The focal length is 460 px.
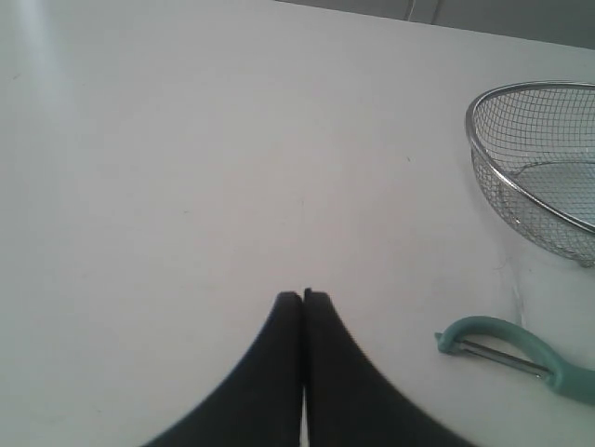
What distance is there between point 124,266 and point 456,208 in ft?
0.839

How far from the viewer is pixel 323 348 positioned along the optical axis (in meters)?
0.088

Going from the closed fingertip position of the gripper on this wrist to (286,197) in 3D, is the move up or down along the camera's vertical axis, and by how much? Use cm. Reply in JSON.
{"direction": "up", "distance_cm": 3.6}

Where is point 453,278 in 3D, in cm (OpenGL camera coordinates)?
(10.7, -5.2, -31.3)

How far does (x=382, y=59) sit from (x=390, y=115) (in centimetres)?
13.7

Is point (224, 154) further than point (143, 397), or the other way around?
point (224, 154)

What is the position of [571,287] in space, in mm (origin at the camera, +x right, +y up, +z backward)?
(192, -59, -323)

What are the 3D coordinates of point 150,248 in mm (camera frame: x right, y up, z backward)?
(-94, -29, -296)

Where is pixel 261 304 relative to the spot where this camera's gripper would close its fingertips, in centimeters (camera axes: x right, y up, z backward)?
(-2.2, -2.9, -15.5)

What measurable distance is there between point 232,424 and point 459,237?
12.26 inches

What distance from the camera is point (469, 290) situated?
0.307 meters

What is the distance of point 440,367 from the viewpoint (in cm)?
25.9

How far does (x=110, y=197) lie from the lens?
1.069ft

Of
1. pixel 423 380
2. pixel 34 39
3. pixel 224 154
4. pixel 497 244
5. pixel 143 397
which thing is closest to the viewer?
pixel 143 397

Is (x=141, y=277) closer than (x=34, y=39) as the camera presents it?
Yes

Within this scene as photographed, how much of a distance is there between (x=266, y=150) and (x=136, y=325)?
0.636 feet

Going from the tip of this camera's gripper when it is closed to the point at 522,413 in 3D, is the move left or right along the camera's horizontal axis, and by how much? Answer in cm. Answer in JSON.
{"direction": "right", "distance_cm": 11.9}

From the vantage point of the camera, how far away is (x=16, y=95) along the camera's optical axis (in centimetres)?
40.6

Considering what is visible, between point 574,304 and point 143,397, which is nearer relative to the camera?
point 143,397

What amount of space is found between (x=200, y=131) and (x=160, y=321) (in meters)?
0.197

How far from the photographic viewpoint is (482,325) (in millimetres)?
283

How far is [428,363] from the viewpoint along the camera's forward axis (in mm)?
260

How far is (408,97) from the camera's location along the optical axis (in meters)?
0.509

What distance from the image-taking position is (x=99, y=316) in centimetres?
25.4

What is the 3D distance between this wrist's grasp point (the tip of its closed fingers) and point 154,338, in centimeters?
15.6

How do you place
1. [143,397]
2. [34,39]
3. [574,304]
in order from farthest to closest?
[34,39], [574,304], [143,397]

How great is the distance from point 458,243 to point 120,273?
0.772 ft
